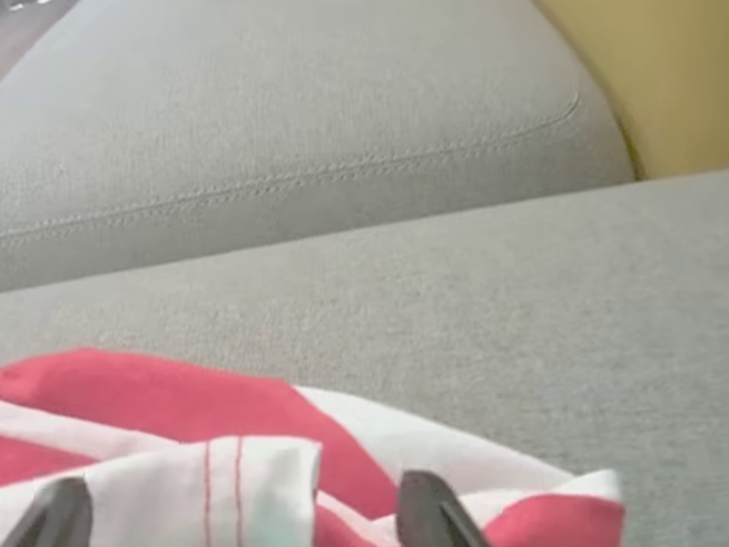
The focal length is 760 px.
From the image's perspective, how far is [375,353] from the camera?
24.3 centimetres

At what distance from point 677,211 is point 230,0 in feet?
1.947

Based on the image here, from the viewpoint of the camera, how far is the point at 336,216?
1.643 feet

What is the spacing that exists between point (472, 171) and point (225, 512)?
41.2cm

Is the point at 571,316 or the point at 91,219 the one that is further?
the point at 91,219

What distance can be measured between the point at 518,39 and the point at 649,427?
1.490 feet

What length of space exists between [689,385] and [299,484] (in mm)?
134

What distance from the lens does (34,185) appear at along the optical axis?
1.733 feet

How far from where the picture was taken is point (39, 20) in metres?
3.095

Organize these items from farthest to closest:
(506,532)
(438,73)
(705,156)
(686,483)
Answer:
(438,73)
(705,156)
(686,483)
(506,532)

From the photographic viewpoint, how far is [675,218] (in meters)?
0.305

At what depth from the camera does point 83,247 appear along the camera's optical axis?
504mm

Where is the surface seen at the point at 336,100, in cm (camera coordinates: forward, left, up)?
(53.8, 2.1, 11.1)

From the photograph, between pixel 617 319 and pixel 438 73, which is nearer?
pixel 617 319

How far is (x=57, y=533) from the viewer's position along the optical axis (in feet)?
0.286

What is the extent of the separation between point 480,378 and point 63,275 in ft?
1.211

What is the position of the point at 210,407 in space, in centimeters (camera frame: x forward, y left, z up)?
(15.4, 3.1, -2.7)

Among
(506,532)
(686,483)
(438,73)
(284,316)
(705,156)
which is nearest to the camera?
(506,532)

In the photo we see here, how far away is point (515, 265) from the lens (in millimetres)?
286

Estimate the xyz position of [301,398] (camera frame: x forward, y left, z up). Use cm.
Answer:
(15.6, 1.3, -2.5)

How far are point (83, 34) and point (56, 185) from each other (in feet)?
1.180

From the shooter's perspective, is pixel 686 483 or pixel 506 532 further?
pixel 686 483

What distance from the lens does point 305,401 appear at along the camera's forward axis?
0.155 m
